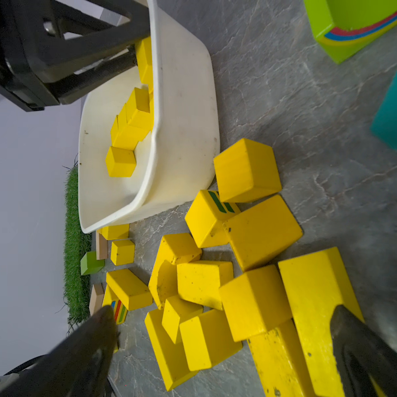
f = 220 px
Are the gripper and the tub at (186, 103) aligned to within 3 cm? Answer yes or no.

no

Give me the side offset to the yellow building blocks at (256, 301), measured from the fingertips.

right: 19 mm

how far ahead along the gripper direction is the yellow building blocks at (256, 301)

22 mm

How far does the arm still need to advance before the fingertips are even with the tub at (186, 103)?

104 mm

